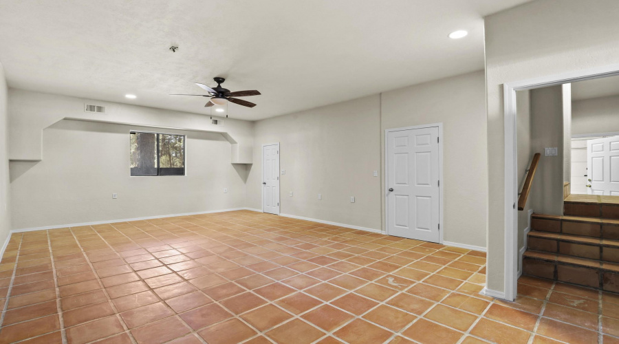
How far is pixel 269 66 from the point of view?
422 centimetres

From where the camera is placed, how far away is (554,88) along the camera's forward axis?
3689 mm

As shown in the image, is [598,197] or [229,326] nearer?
[229,326]

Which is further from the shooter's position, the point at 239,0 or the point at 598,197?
the point at 598,197

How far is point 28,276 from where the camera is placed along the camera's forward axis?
130 inches

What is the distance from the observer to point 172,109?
719cm

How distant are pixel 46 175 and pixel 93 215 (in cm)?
120

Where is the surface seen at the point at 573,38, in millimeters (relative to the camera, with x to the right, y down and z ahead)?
(2164, -1097, 2326)

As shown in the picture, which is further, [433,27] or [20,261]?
[20,261]

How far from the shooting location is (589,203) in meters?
3.55

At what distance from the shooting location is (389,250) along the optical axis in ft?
14.2

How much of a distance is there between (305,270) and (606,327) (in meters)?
2.67

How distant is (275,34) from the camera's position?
127 inches

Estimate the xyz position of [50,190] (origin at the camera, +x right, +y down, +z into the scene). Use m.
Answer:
(-5.43, 0.38, 5.95)

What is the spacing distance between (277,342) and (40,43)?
4.32 m

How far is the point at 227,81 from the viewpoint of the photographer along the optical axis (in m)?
4.93

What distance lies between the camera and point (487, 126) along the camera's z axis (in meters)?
2.76

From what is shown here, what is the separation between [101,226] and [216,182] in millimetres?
2993

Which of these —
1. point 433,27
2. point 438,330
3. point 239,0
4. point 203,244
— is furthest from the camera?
point 203,244

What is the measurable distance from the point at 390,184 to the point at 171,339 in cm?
432

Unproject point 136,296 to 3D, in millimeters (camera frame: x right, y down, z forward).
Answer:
(-1712, 1229, 2807)

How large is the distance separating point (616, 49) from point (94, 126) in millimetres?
8505

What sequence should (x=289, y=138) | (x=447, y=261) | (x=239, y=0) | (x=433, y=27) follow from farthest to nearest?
(x=289, y=138) → (x=447, y=261) → (x=433, y=27) → (x=239, y=0)
